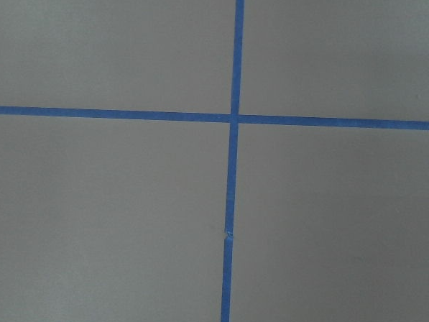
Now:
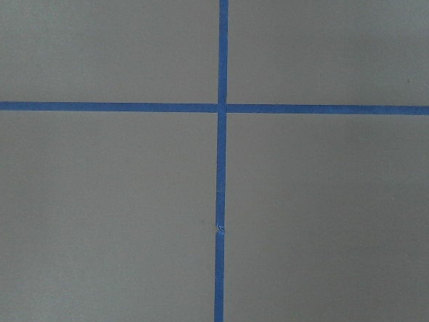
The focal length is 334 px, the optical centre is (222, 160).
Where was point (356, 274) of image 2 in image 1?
[359, 283]
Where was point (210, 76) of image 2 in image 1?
[223, 87]
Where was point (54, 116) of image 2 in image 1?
[74, 122]
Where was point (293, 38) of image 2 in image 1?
[305, 52]
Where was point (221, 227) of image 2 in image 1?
[230, 233]
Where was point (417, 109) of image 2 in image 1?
[424, 125]
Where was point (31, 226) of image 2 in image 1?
[49, 226]
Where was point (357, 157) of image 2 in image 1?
[364, 170]
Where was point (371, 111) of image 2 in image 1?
[380, 125]
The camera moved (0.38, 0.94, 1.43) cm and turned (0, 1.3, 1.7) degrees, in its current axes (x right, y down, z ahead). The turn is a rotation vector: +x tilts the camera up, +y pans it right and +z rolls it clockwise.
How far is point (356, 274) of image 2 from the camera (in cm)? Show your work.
Same point in image 1: (359, 283)
Lens distortion: small
With the camera's turn undone = (359, 283) rotated by (0, -1.3, -1.7) degrees = (354, 278)
Parallax in y = 278 − 274 = 4 px, too small to triangulate
Depth by eye ≈ 36.7 cm
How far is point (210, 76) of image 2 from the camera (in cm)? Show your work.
Same point in image 1: (223, 87)
Lens distortion: small
With the camera's turn undone = (223, 87) rotated by (0, -1.3, -1.7) degrees = (213, 87)
Parallax in y = 87 − 76 = 11 px
Pixels from centre = 87 − 160 = -73 px
Depth = (focal length × move down − pixels from centre × move ahead) ÷ parallax = (334 × 0.94 − (-73) × 1.43) ÷ 11 = (313.96 − (-104.39)) ÷ 11 = 418.35 ÷ 11 = 38.0 cm
